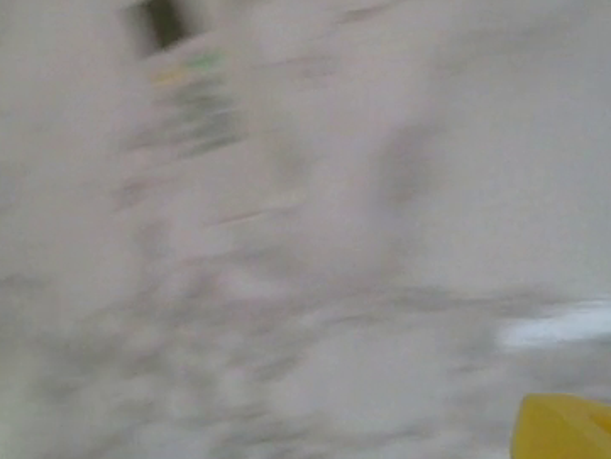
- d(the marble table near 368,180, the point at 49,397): 0.382 m.
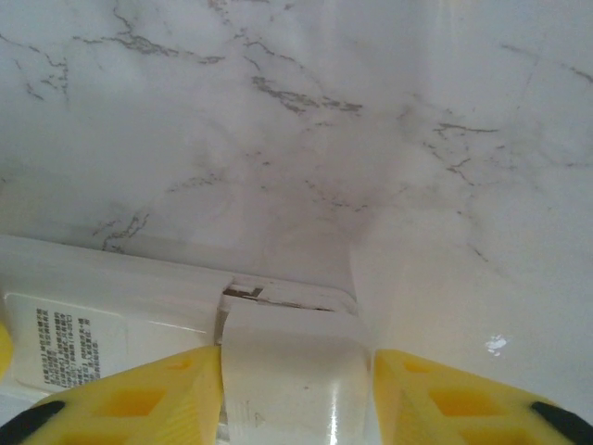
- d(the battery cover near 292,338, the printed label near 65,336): 0.070 m.
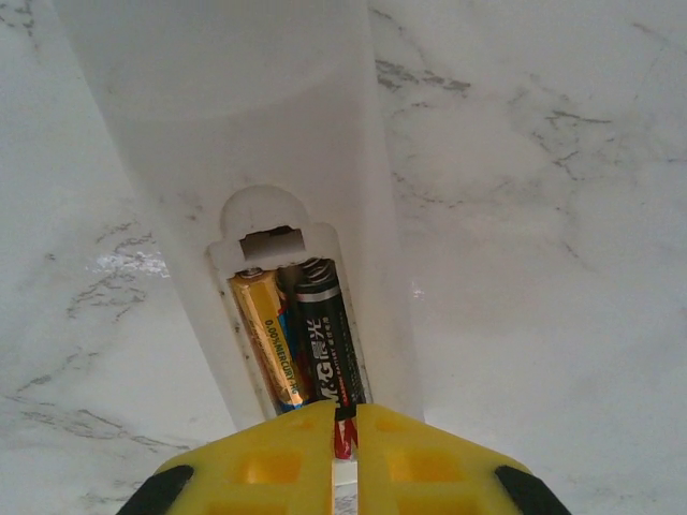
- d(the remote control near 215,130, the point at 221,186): 0.010 m.
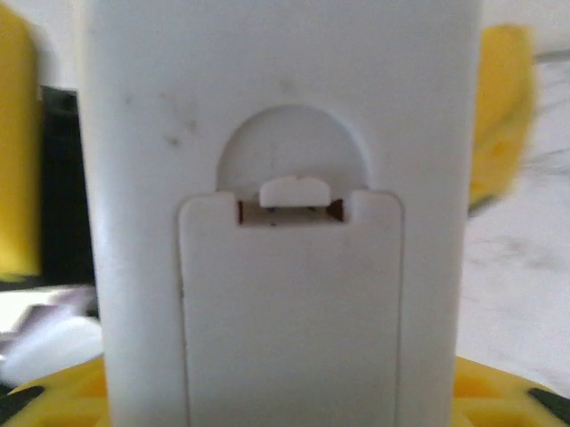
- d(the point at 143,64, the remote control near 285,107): 0.019 m.
